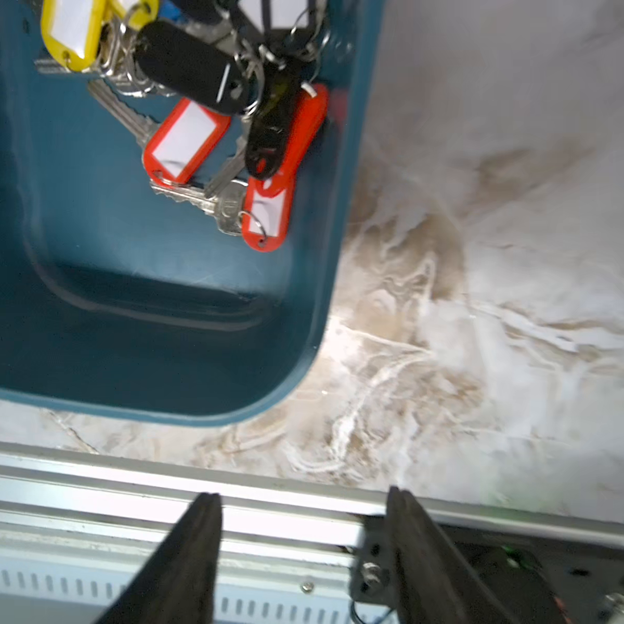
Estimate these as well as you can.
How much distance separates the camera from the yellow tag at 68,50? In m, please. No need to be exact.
0.15 metres.
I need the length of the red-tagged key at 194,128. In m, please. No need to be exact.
0.04 metres.
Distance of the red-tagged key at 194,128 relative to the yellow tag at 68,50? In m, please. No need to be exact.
0.06 metres.
